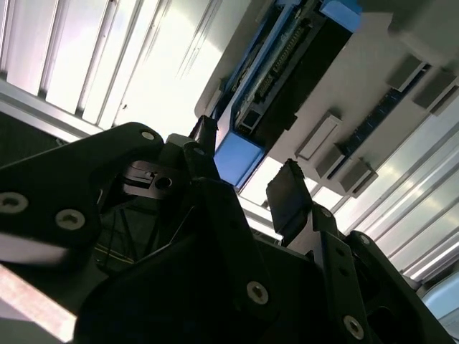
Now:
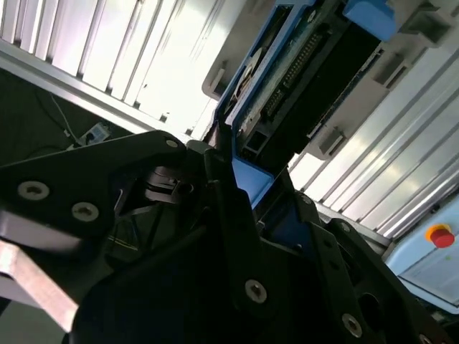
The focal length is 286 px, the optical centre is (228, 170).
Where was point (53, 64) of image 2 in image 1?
[8, 81]
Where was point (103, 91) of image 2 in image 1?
[72, 113]
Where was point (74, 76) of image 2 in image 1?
[35, 95]
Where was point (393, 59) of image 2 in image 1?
[438, 75]
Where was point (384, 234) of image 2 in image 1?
[412, 276]
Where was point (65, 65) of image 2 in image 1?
[23, 82]
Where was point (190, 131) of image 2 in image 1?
hidden
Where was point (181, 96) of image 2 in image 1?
[170, 119]
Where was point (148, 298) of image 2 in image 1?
on the gripper
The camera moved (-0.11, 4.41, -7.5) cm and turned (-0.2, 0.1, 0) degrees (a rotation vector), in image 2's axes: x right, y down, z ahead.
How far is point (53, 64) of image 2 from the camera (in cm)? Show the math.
Match in image 1: (8, 81)
Lens distortion: small
Corrected for the turn = (8, 81) rotated by (0.2, -0.1, 0) degrees = (7, 80)
Disparity in x = 7 - 53 = -46 px
Pixels from centre = 7 - 228 = -221 px
Depth = (focal length * move right - pixels from centre * move ahead) / disparity = (286 * (-0.11) - (-221) * (-7.5)) / (-46) = (-31.46 - 1657.5) / (-46) = -1688.96 / (-46) = 36.7 cm
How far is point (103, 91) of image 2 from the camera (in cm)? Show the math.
Match in image 1: (72, 113)
Lens distortion: small
Corrected for the turn = (72, 113) rotated by (0.2, -0.1, 0) degrees = (71, 112)
Disparity in x = 71 - 103 = -32 px
Pixels from centre = 71 - 228 = -157 px
Depth = (focal length * move right - pixels from centre * move ahead) / disparity = (286 * (-0.11) - (-157) * (-7.5)) / (-32) = (-31.46 - 1177.5) / (-32) = -1208.96 / (-32) = 37.8 cm
